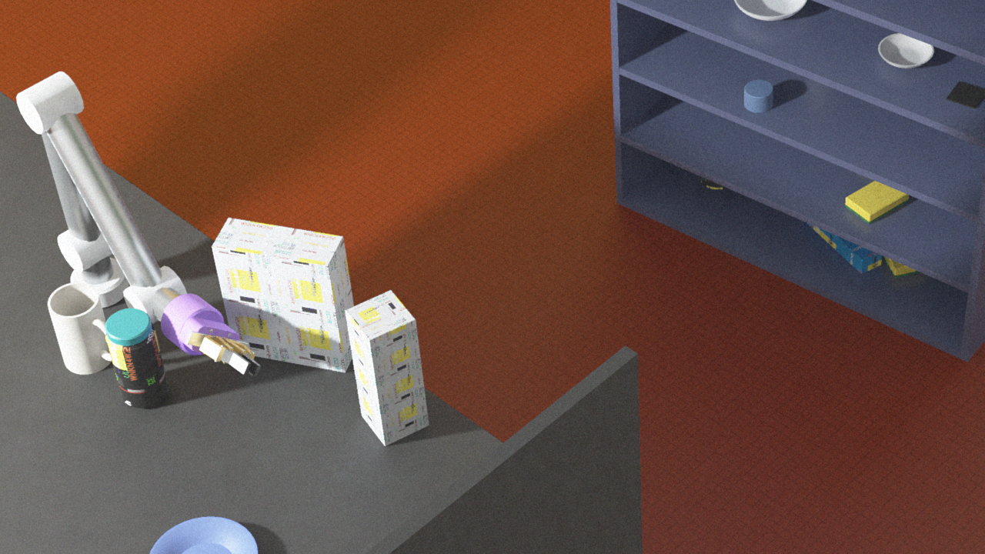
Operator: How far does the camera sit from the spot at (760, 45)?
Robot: 12.9 ft
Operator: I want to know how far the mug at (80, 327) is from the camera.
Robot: 9.5 ft
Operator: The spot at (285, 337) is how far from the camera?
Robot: 9.6 ft
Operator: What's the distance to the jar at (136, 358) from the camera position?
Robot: 9.3 ft
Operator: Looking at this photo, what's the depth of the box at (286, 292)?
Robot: 9.4 ft
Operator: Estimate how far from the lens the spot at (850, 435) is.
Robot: 12.9 ft
